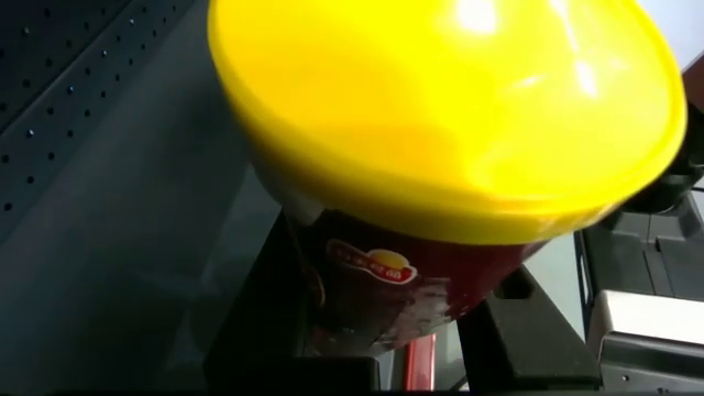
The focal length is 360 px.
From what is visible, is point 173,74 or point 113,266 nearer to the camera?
point 113,266

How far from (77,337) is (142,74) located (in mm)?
273

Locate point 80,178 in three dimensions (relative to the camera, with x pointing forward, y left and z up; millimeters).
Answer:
(301, 227, 25)

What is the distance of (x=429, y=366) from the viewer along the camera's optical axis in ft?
0.782

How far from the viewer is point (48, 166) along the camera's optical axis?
29.7 centimetres

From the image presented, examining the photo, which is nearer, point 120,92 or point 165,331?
point 165,331

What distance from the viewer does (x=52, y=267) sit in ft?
0.833

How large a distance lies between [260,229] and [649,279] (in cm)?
45.5

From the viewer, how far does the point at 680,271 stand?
1.426ft

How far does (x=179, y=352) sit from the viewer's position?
22.3 centimetres

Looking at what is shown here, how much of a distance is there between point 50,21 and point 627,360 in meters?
0.634

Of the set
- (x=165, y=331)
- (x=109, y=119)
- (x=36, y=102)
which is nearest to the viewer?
(x=165, y=331)

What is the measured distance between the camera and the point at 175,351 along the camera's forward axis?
8.79 inches

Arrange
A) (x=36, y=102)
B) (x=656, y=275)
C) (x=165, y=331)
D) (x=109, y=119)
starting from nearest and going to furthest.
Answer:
(x=165, y=331), (x=36, y=102), (x=109, y=119), (x=656, y=275)

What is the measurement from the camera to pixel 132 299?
0.790 feet

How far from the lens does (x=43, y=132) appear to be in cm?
29.3

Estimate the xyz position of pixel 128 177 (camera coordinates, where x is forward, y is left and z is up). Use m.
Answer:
(0.300, 0.187, 0.025)

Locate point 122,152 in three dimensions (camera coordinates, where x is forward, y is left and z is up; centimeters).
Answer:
(31.7, 20.2, 4.9)

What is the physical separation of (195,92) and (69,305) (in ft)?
0.715

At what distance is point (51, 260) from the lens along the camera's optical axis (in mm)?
257

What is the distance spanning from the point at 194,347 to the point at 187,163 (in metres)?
0.154

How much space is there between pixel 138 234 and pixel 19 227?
0.092m

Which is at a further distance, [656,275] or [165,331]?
[656,275]
